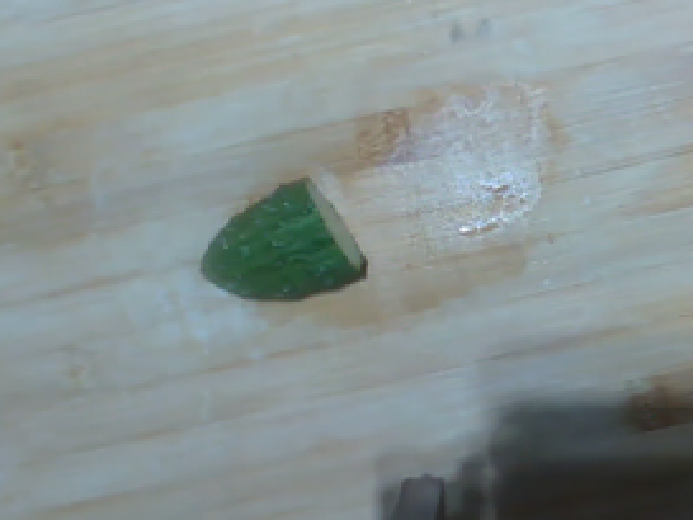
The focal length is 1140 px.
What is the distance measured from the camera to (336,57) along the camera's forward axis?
40.9 centimetres

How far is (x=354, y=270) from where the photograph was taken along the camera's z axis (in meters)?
0.390

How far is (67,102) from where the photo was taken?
1.384 feet

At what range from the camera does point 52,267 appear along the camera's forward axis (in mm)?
426

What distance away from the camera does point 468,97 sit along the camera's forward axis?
404 millimetres

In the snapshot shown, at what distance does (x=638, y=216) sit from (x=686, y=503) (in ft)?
0.341

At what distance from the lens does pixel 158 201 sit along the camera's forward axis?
0.420 meters

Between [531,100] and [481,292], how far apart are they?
2.80 inches

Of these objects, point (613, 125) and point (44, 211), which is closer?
point (613, 125)

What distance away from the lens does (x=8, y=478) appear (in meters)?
0.433

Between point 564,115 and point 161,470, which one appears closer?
point 564,115

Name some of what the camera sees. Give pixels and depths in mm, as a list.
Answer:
- cucumber (283, 242): 380 mm
- wooden cutting board (625, 57): 396 mm

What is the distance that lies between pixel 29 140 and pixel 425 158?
5.53 inches

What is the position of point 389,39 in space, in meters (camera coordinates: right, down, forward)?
(0.015, -0.078, 0.406)

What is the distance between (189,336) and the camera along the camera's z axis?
421mm

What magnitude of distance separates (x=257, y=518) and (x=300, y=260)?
0.338ft

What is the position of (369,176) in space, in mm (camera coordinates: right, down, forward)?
(8, -30, 410)
